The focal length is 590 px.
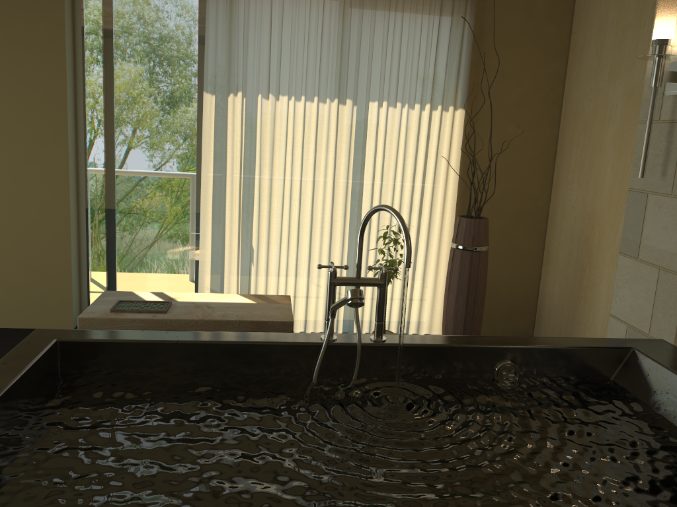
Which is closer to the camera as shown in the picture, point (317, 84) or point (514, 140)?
point (317, 84)

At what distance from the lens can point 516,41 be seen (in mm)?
3954

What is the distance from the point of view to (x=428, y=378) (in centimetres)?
192

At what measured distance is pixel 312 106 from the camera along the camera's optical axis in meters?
3.84

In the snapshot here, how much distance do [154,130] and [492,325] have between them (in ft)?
9.09

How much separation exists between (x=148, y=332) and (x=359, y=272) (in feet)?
2.29

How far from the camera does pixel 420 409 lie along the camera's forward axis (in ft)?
5.54

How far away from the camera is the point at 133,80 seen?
12.8ft

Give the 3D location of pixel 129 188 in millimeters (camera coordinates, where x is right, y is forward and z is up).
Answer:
(-1428, 4013, 385)

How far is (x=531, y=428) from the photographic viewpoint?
5.32ft

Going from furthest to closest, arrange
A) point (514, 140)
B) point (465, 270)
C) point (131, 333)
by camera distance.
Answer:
point (514, 140) > point (465, 270) > point (131, 333)

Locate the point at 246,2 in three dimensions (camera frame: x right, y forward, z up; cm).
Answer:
(-58, 367, 152)

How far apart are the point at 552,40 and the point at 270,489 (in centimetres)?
368

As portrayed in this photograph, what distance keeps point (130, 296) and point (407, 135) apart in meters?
2.04

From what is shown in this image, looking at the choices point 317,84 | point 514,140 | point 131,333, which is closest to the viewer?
point 131,333

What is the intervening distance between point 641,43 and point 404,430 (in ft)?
8.99

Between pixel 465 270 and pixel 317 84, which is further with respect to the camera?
pixel 317 84

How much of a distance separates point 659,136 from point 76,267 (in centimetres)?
355

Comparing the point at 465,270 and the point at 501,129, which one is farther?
the point at 501,129

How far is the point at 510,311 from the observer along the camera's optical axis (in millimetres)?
4329

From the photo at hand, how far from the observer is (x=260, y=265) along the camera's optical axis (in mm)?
3997

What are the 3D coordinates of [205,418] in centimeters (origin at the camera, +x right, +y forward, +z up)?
(-36, 157, -47)

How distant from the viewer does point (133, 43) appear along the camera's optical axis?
3.84 metres
